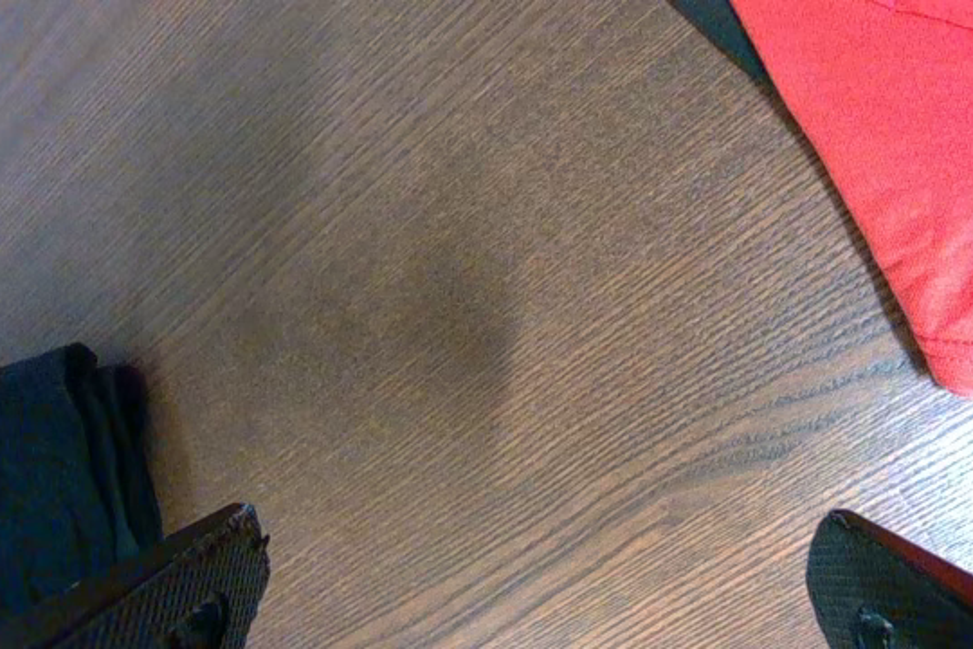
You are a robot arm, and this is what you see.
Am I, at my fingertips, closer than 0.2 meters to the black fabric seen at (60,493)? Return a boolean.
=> false
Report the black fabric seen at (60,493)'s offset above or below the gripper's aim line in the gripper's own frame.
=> 0.107 meters down
